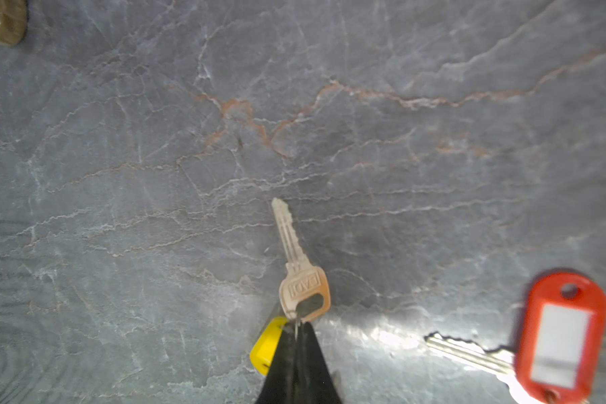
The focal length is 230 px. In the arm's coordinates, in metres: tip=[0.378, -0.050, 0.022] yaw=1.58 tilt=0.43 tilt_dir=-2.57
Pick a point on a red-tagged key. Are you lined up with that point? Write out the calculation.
Red-tagged key: at (544, 373)
Where the gripper would land: (303, 311)
Error right in the picture ≈ 0.096 m
Error up in the picture ≈ -0.011 m
Picture right, in the arm's axes = (cos(yaw), sin(yaw)) = (cos(1.58), sin(1.58)) = (-0.009, 1.000)
Picture up, in the arm's axes = (-sin(yaw), cos(yaw)) = (-1.000, -0.009)
Move = error right × picture right + error up × picture up = 0.096 × (-0.009, 1.000) + (-0.011) × (-1.000, -0.009) = (0.010, 0.096) m
New position = tip + move = (0.378, -0.050) + (0.010, 0.096) = (0.388, 0.046) m
Length of the move = √(0.010² + 0.096²) = 0.097 m
Lined up (within 0.02 m)? 0.097 ≥ 0.02, so no
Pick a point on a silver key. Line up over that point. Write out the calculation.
Silver key: at (465, 352)
Where the gripper would land: (303, 311)
Error right in the picture ≈ 0.070 m
Error up in the picture ≈ -0.009 m
Picture right, in the arm's axes = (cos(yaw), sin(yaw)) = (cos(1.58), sin(1.58)) = (-0.009, 1.000)
Picture up, in the arm's axes = (-sin(yaw), cos(yaw)) = (-1.000, -0.009)
Move = error right × picture right + error up × picture up = 0.070 × (-0.009, 1.000) + (-0.009) × (-1.000, -0.009) = (0.008, 0.070) m
New position = tip + move = (0.378, -0.050) + (0.008, 0.070) = (0.386, 0.020) m
Length of the move = √(0.008² + 0.070²) = 0.070 m
Lined up before moving (within 0.02 m)? 0.070 ≥ 0.02, so no
